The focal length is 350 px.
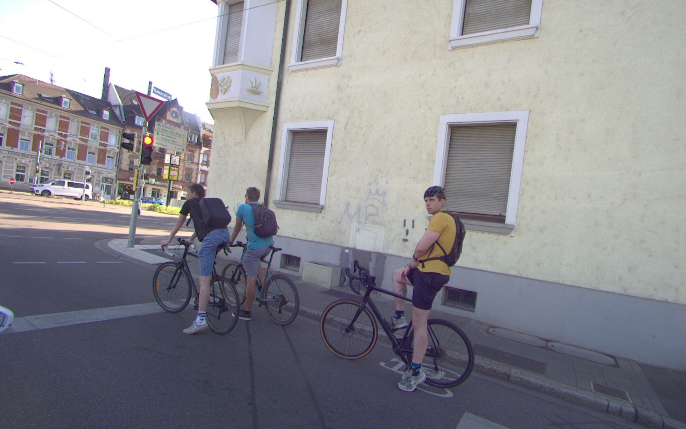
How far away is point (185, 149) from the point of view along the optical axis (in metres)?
11.0

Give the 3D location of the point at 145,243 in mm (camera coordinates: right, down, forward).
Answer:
(-6387, 589, 11311)

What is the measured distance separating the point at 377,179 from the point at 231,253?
12.7 feet

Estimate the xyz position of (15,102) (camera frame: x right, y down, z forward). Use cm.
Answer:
(-4083, -1451, 4381)

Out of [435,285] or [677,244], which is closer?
[435,285]

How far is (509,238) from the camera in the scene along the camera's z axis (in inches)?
240

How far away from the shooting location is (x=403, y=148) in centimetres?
719

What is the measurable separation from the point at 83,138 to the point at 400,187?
5867 centimetres

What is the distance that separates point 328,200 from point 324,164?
2.64 ft

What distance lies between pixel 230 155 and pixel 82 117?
174 feet

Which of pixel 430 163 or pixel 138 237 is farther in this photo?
pixel 138 237

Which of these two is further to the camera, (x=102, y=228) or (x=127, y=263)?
(x=102, y=228)

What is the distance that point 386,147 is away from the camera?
291 inches

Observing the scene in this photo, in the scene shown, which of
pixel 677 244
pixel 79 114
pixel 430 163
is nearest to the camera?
pixel 677 244

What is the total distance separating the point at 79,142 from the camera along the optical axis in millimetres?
49669

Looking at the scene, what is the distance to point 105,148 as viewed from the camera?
52.7 m

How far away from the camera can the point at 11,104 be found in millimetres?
43502

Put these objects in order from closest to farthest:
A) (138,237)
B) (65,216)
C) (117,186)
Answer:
1. (138,237)
2. (65,216)
3. (117,186)

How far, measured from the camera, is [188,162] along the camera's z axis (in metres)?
64.4

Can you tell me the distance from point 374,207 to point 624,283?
4.35 meters

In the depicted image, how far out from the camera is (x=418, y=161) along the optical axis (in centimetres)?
699

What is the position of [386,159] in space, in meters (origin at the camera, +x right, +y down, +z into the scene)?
(0.88, -1.29, 7.38)

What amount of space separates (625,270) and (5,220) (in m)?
17.6
